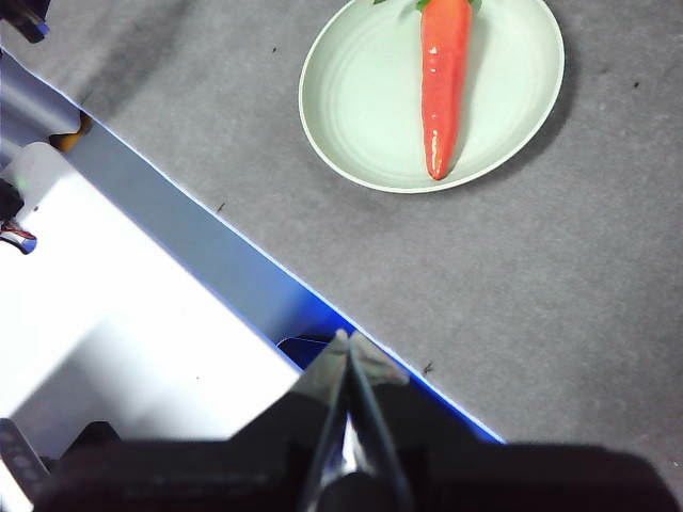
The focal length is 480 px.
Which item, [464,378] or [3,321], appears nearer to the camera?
[464,378]

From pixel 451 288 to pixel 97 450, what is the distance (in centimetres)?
29.6

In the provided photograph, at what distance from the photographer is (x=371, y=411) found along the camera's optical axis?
0.092 m

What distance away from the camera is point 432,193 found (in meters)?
0.361

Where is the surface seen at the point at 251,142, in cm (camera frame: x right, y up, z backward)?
(-8.7, 9.9, -42.3)

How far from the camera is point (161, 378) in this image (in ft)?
1.281

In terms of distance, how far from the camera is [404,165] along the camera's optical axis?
367 mm

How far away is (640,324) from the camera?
0.968ft

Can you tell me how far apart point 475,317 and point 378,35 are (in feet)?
0.830

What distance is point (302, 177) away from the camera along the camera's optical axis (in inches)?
15.65

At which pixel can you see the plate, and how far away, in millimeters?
(363,96), 401 millimeters

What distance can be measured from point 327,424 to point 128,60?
0.520 metres

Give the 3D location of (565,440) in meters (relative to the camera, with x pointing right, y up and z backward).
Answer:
(0.128, -0.111, -0.289)

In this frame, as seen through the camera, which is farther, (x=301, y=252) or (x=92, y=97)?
(x=92, y=97)

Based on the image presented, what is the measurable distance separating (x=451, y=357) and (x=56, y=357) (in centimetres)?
34.6

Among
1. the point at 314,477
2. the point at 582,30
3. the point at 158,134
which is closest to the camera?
the point at 314,477

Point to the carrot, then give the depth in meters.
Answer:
(445, 80), 0.349 meters

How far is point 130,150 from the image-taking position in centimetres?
47.7

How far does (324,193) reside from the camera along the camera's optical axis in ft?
1.272
